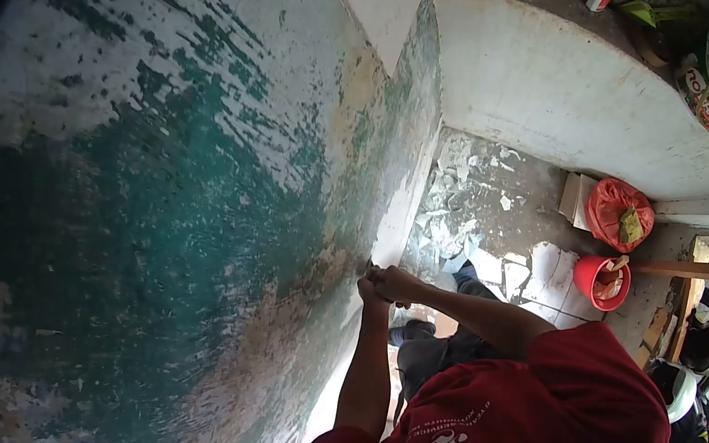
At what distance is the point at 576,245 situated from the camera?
1105 mm

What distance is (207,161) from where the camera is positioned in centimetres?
16.2

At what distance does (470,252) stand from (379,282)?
2.844 feet

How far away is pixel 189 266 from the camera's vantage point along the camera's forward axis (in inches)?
6.77

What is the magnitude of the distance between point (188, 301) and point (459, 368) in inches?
17.64

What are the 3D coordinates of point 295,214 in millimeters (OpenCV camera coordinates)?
(-62, -7, 294)

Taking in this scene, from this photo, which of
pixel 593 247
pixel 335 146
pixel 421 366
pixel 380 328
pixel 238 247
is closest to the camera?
pixel 238 247

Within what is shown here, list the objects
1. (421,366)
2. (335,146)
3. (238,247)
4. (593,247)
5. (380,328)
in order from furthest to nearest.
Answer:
(593,247) → (421,366) → (380,328) → (335,146) → (238,247)

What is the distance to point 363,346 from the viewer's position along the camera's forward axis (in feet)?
1.567

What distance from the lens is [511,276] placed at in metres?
1.215

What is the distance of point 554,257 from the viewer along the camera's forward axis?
3.778 ft

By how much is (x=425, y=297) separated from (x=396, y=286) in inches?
2.75

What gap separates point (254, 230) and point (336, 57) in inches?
7.34

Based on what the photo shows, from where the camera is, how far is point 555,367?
21.2 cm

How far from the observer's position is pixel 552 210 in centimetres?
114.9

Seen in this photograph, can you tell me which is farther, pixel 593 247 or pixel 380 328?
pixel 593 247

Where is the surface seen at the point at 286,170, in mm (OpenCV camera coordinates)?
(-63, -47, 250)

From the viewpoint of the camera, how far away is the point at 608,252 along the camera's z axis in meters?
0.986

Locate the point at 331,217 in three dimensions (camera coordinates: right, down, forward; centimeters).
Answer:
(-3.2, -0.5, 39.0)

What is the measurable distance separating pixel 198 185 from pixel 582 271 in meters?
1.463

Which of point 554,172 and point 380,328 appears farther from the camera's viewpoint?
point 554,172

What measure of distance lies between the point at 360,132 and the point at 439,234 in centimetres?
104.7

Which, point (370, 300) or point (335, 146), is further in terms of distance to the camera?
point (370, 300)
